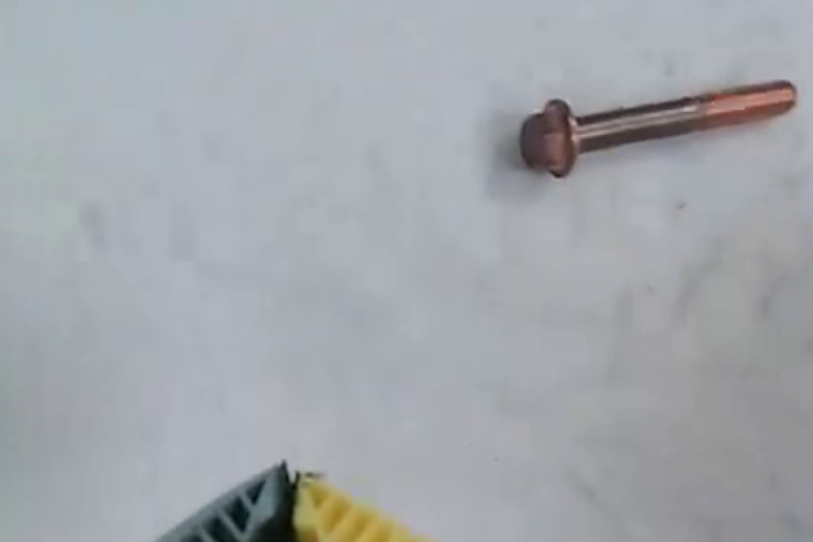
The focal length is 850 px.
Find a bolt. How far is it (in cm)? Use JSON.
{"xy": [656, 118], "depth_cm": 23.1}
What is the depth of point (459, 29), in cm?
24.8
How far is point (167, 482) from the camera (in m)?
0.221
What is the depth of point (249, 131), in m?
0.241
